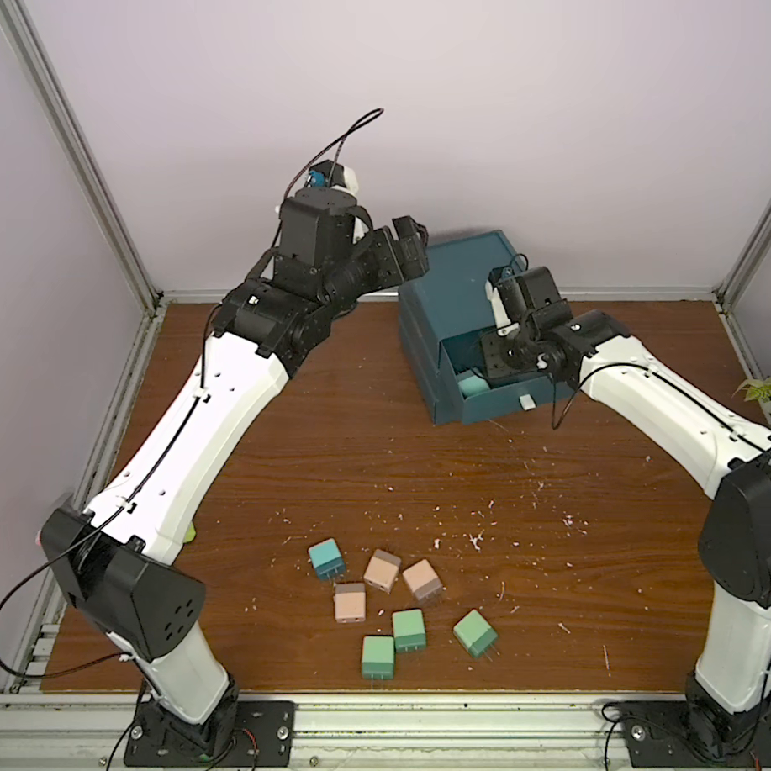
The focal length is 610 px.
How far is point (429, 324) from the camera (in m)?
0.894
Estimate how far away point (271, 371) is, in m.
0.504
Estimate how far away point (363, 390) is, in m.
1.099
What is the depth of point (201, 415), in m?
0.478
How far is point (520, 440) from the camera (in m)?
1.022
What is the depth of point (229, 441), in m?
0.498
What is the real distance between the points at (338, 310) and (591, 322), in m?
0.272
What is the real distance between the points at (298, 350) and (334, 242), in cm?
10.3
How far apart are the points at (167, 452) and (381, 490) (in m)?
0.542
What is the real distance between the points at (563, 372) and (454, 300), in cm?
30.2
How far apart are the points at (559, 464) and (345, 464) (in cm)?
35.0
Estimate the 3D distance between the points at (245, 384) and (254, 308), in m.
0.072
